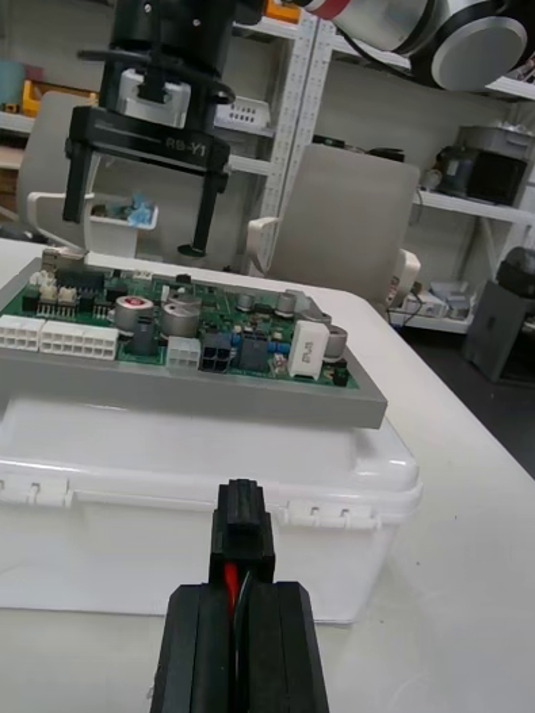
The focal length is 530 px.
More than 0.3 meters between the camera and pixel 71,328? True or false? false
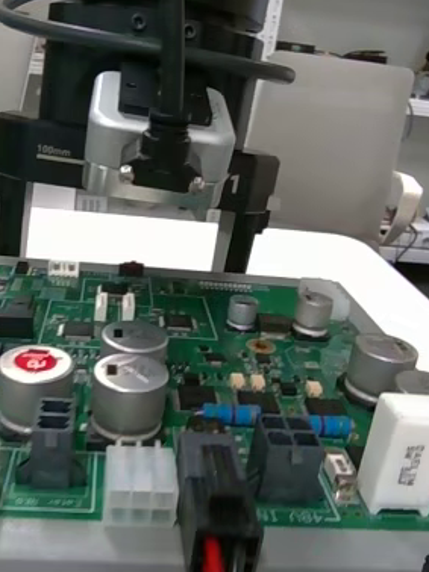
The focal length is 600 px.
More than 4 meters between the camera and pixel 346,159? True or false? false
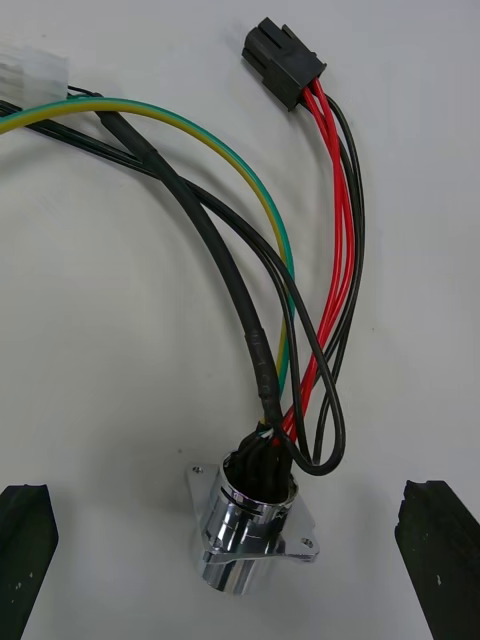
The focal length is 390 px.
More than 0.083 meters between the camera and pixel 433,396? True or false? true
